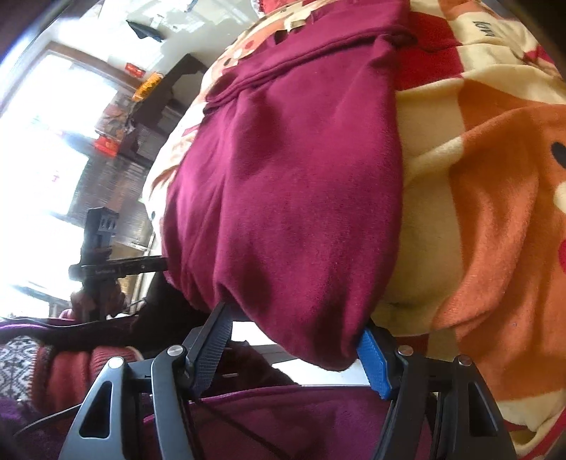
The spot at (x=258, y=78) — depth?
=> It's 244 millimetres away.
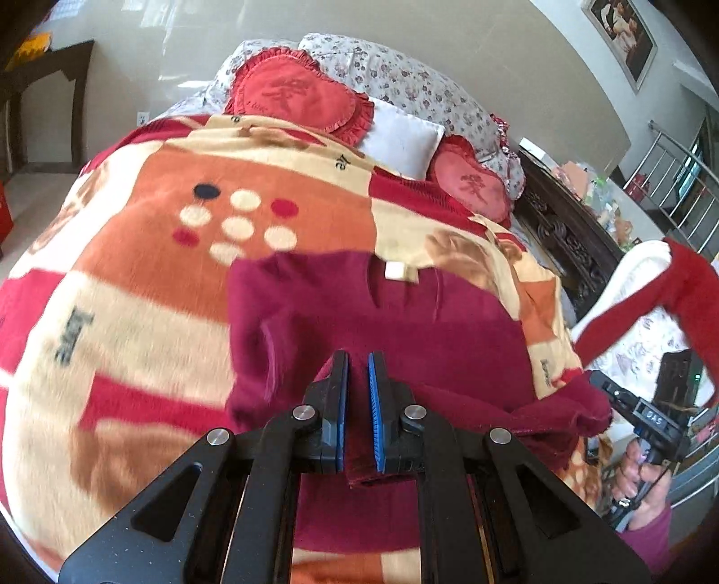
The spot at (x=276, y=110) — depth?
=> It's 600 millimetres away.
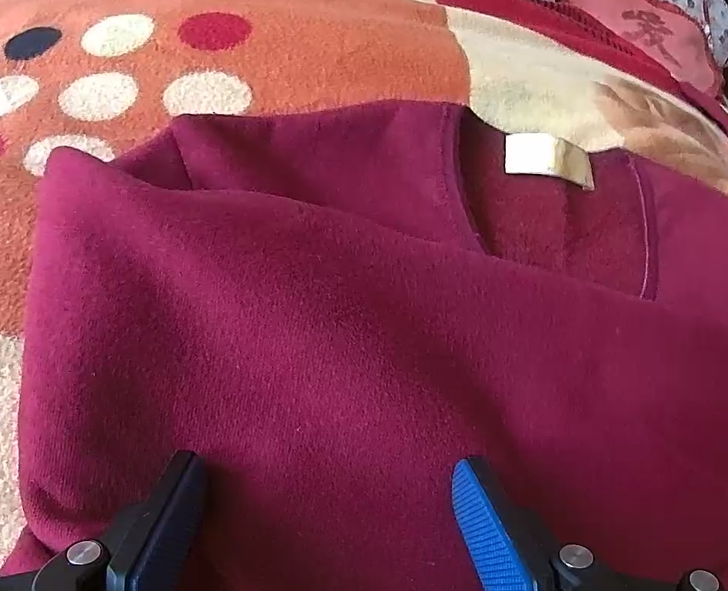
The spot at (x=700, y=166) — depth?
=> It's 225 millimetres away.
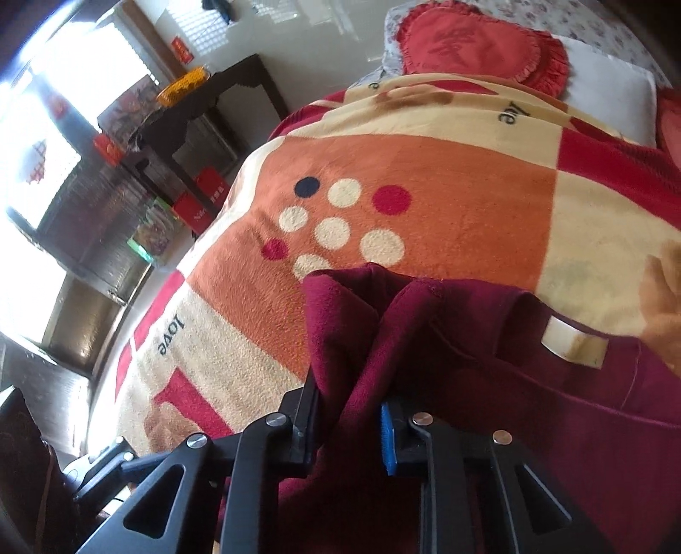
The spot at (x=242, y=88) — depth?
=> It's 1218 millimetres away.
